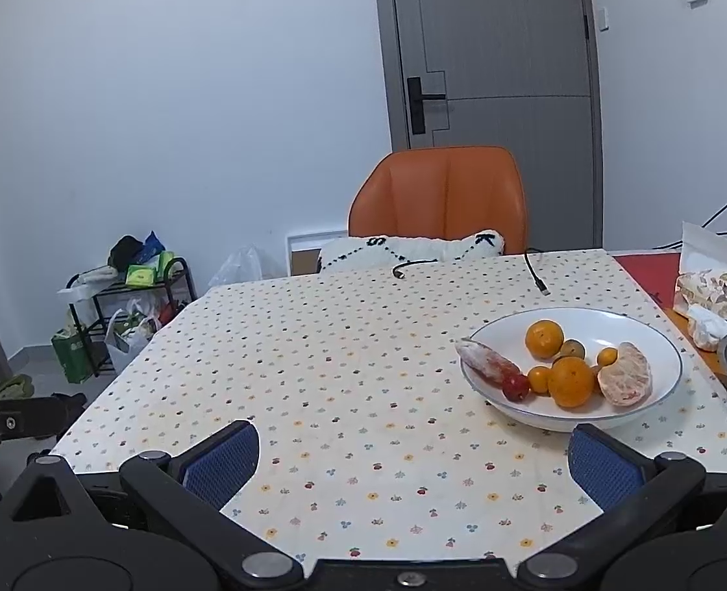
Q1. What's the distance from my viewpoint to the spot at (592, 13)? A rough figure will do.
A1. It's about 160cm away.

Q2. The spot at (592, 13) from the spot at (45, 163), distance? A rough figure will do.
A2. About 266cm.

Q3. From the camera, how far is the spot at (276, 464)? A rough figure will do.
A3. 39cm or so.

